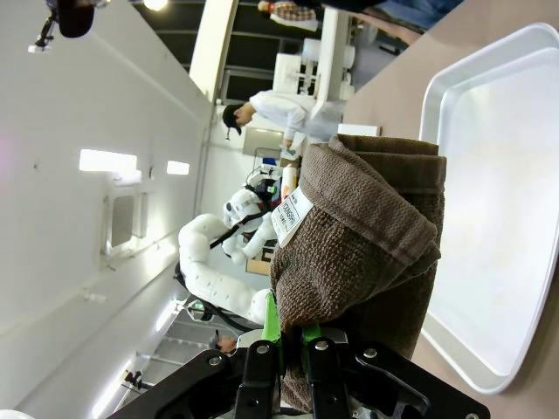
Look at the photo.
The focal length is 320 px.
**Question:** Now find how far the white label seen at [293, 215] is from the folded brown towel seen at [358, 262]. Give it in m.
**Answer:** Around 0.03 metres.

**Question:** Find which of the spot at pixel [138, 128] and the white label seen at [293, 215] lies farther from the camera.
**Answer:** The spot at pixel [138, 128].

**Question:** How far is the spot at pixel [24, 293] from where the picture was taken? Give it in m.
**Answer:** Around 1.58 metres.

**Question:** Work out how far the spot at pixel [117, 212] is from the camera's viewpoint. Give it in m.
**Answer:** Around 2.94 metres.

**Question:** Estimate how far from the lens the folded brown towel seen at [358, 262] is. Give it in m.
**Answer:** Around 0.11 metres.

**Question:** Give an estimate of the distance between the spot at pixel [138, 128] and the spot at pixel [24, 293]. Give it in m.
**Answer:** Around 2.15 metres.

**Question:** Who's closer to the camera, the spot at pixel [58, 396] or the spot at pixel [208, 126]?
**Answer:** The spot at pixel [58, 396].

